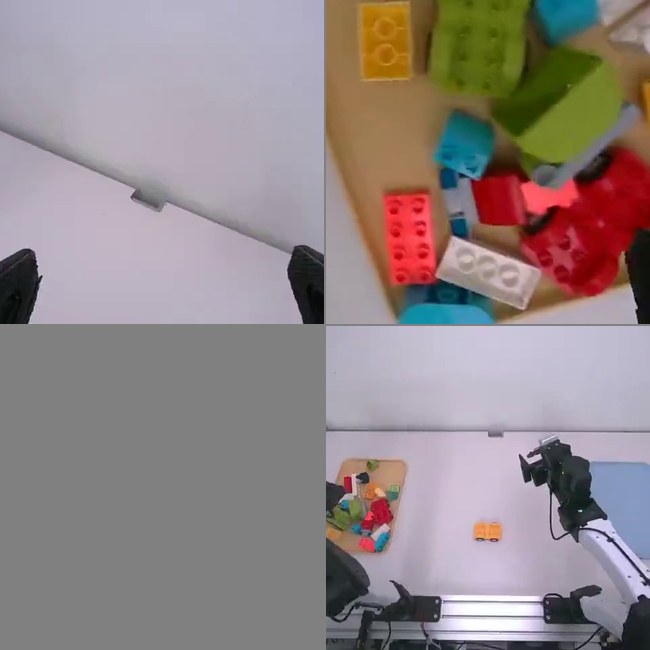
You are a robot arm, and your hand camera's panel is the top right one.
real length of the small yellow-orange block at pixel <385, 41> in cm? 4.8 centimeters
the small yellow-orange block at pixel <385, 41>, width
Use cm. 3.2 centimeters
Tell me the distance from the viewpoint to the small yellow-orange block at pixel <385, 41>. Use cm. 24.7 centimeters
